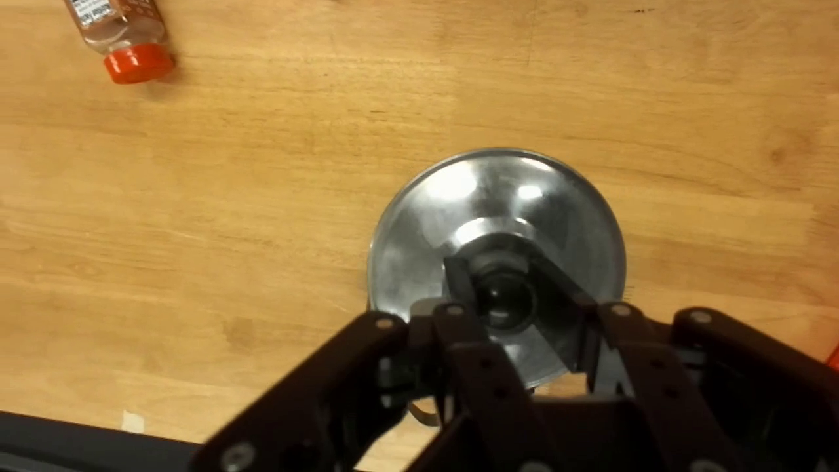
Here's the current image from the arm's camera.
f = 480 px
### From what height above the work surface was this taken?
37.4 centimeters.

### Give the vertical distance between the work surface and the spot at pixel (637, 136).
0.0 centimeters.

